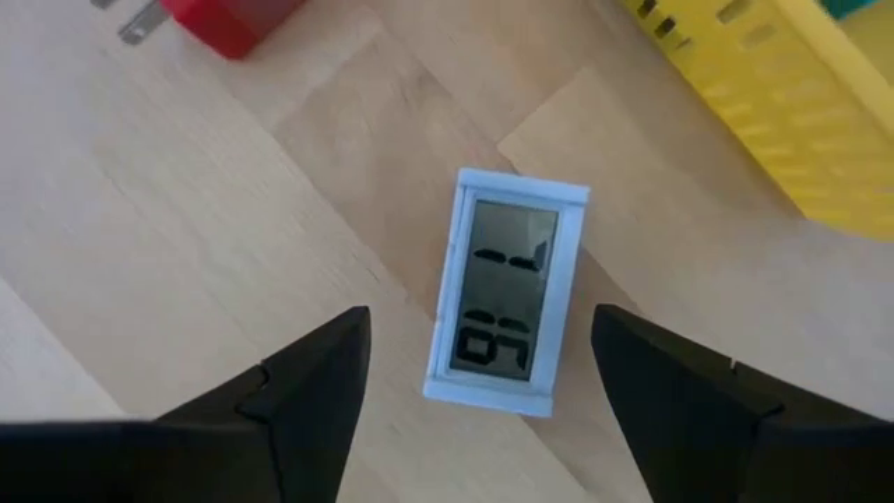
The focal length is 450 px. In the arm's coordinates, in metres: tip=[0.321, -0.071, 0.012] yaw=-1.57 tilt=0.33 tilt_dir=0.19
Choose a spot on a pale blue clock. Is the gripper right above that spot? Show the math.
Pale blue clock: at (506, 291)
Going straight down, the gripper lands at: (487, 316)
Error right in the image: about 0.005 m
Error up in the image: about 0.006 m
Image right, in the arm's axes = (cos(yaw), sin(yaw)) = (cos(-1.57), sin(-1.57)) = (0.001, -1.000)
Image up, in the arm's axes = (-sin(yaw), cos(yaw)) = (1.000, 0.001)
Move = error right * image right + error up * image up = 0.005 * (0.001, -1.000) + 0.006 * (1.000, 0.001) = (0.006, -0.005) m
New position = tip + move = (0.321, -0.071) + (0.006, -0.005) = (0.327, -0.076) m
Distance to move = sqrt(0.006^2 + (-0.005)^2) = 0.008 m
Lined up (within 0.02 m)? 0.008 < 0.02, so yes
